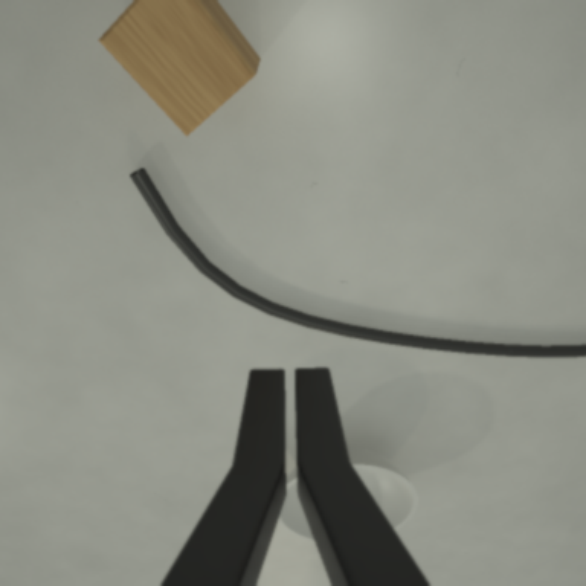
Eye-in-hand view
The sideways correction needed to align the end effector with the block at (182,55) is 30 mm left.
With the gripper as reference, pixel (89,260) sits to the left.
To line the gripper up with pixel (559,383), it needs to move 157 mm right.
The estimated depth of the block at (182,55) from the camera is 134 mm.
